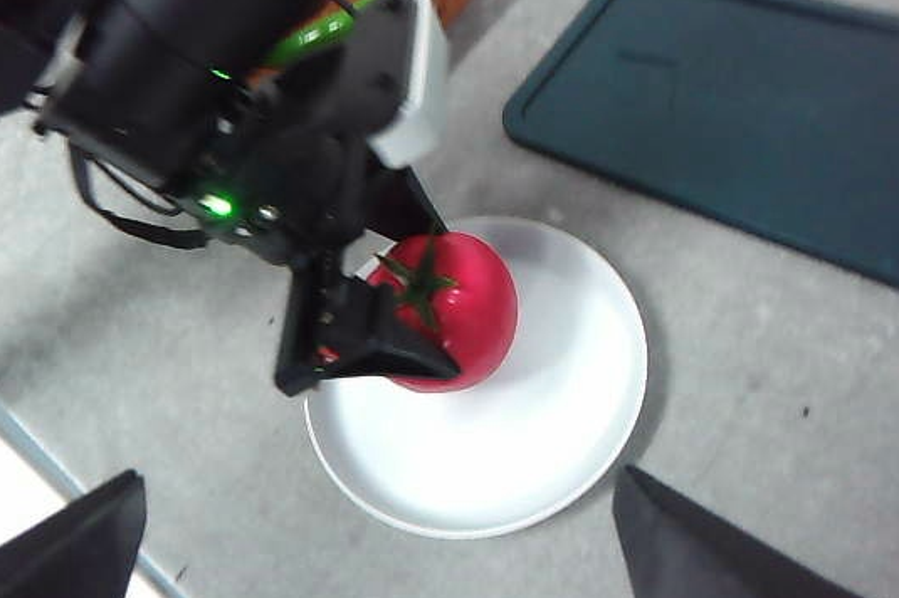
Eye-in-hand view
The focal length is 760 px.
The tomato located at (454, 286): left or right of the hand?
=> right
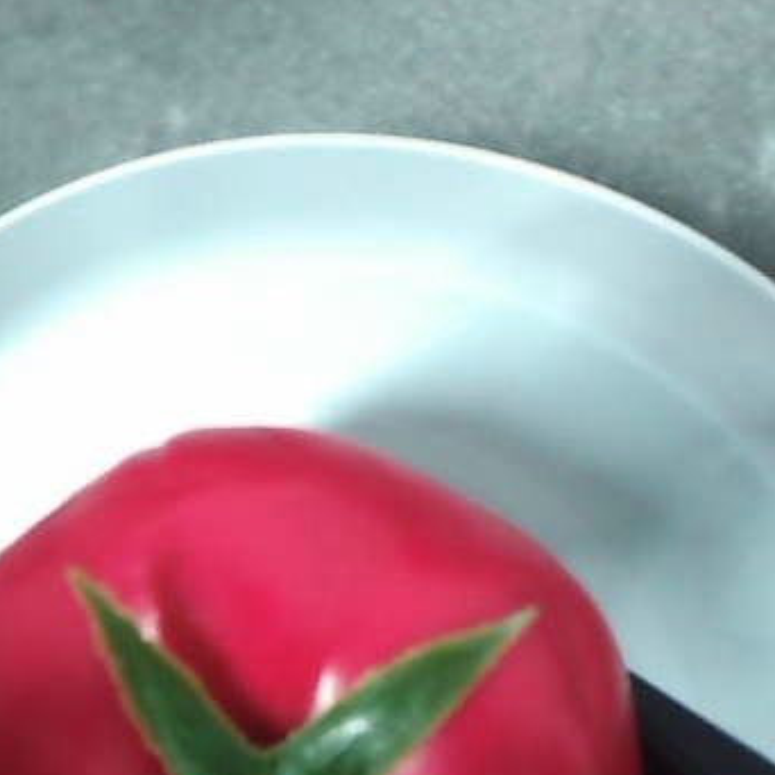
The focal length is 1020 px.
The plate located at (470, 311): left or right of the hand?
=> right
